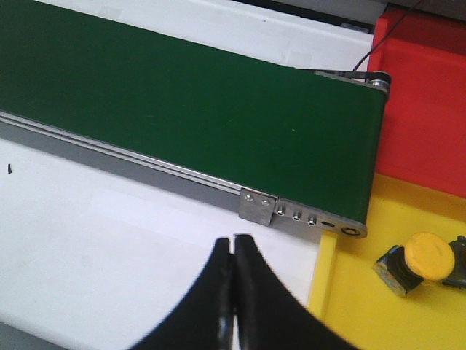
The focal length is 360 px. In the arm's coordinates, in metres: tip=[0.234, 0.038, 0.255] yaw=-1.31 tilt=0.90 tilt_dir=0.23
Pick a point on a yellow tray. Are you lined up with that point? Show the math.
Yellow tray: at (350, 298)
Where the gripper would land if lowered vertically: (230, 341)
Error right in the picture: about 0.115 m
Error up in the picture: about 0.036 m
Picture right, in the arm's axes = (cos(yaw), sin(yaw)) = (cos(-1.31), sin(-1.31)) = (0.258, -0.966)
Picture up, in the arm's axes = (-sin(yaw), cos(yaw)) = (0.966, 0.258)
Move = error right * picture right + error up * picture up = 0.115 * (0.258, -0.966) + 0.036 * (0.966, 0.258) = (0.064, -0.102) m
Target = tip + move = (0.234, 0.038) + (0.064, -0.102) = (0.298, -0.064) m
Length of the move = sqrt(0.064^2 + (-0.102)^2) = 0.120 m
Lined up (within 0.02 m)? 0.120 >= 0.02, so no
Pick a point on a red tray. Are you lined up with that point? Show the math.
Red tray: at (423, 141)
Where the gripper would land if lowered vertically: (230, 341)
Error right in the picture: about 0.230 m
Error up in the picture: about 0.209 m
Picture right, in the arm's axes = (cos(yaw), sin(yaw)) = (cos(-1.31), sin(-1.31)) = (0.258, -0.966)
Picture up, in the arm's axes = (-sin(yaw), cos(yaw)) = (0.966, 0.258)
Move = error right * picture right + error up * picture up = 0.230 * (0.258, -0.966) + 0.209 * (0.966, 0.258) = (0.261, -0.168) m
Target = tip + move = (0.234, 0.038) + (0.261, -0.168) = (0.495, -0.130) m
Length of the move = sqrt(0.261^2 + (-0.168)^2) = 0.310 m
Lined up (within 0.02 m)? 0.310 >= 0.02, so no
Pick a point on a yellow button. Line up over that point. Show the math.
Yellow button: at (429, 257)
Where the gripper would land if lowered vertically: (230, 341)
Error right in the picture: about 0.158 m
Error up in the picture: about 0.052 m
Picture right, in the arm's axes = (cos(yaw), sin(yaw)) = (cos(-1.31), sin(-1.31)) = (0.258, -0.966)
Picture up, in the arm's axes = (-sin(yaw), cos(yaw)) = (0.966, 0.258)
Move = error right * picture right + error up * picture up = 0.158 * (0.258, -0.966) + 0.052 * (0.966, 0.258) = (0.091, -0.139) m
Target = tip + move = (0.234, 0.038) + (0.091, -0.139) = (0.325, -0.101) m
Length of the move = sqrt(0.091^2 + (-0.139)^2) = 0.166 m
Lined up before the move (within 0.02 m)? 0.166 >= 0.02, so no
